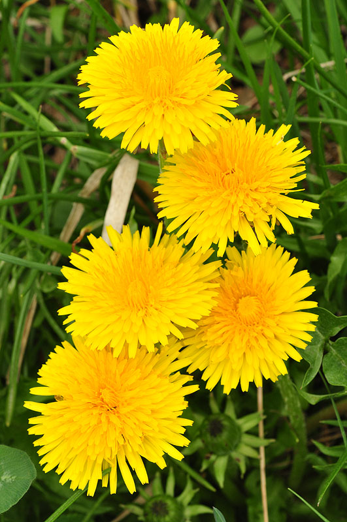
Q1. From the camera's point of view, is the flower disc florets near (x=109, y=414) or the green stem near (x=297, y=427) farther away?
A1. green stem

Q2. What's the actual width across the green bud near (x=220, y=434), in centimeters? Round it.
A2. 1

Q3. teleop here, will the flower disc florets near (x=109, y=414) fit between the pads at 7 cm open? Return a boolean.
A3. true

